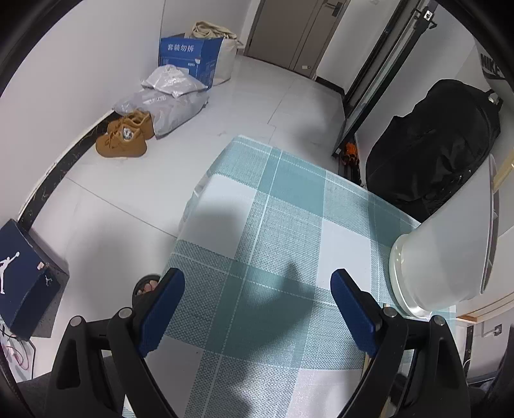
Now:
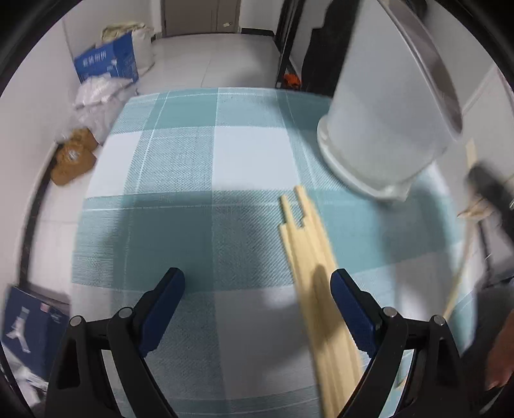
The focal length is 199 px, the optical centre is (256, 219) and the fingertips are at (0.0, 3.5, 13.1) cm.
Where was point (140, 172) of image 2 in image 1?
[254, 241]
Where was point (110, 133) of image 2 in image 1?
[217, 171]
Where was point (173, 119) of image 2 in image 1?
[286, 190]
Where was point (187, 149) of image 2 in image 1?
[299, 235]
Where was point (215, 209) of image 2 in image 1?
[315, 304]
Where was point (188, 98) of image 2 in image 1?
[300, 171]
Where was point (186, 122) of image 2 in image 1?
[298, 201]
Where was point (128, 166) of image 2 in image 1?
[242, 228]
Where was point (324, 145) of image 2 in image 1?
[394, 265]
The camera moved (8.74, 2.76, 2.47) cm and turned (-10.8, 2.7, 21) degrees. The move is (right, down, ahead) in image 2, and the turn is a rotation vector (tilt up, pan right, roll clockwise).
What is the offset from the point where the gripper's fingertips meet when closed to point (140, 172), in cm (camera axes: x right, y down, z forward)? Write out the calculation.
In image 1: (254, 241)
Lens distortion: too large to triangulate
Depth by eye ~ 14.0 cm
Right of the camera ~ -9.6 cm
Down from the camera ~ -3.9 cm
From the fingertips = (right, down, depth) - fingertips = (-9.6, -3.9, 14.0) - (0.0, 3.5, 13.1) = (-9.6, -7.4, 0.9) cm
Between the fingers? no
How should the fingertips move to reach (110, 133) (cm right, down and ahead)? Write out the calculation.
In image 1: (217, 171)
Lens distortion: too large to triangulate
Depth by eye ~ 15.3 cm
Right of the camera ~ -15.6 cm
Down from the camera ~ -9.1 cm
From the fingertips = (right, down, depth) - fingertips = (-15.6, -9.1, 15.3) - (0.0, 3.5, 13.1) = (-15.6, -12.6, 2.2) cm
Between the fingers? no
